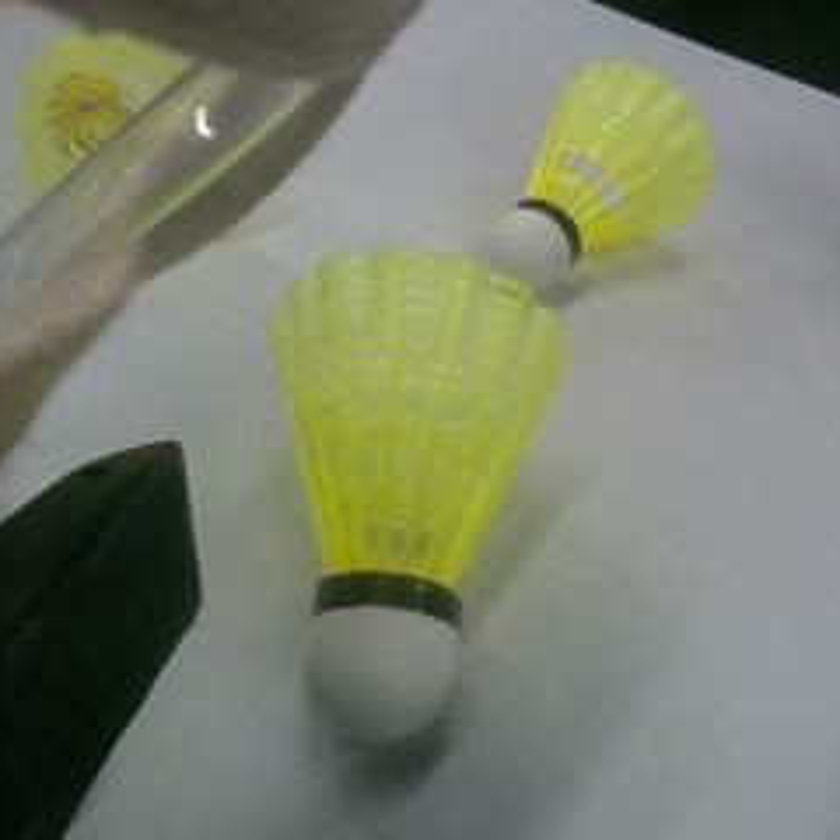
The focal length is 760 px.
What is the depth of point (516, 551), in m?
0.173
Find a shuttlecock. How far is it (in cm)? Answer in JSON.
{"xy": [418, 341], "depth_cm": 13.9}
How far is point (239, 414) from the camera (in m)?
0.189
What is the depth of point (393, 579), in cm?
12.7
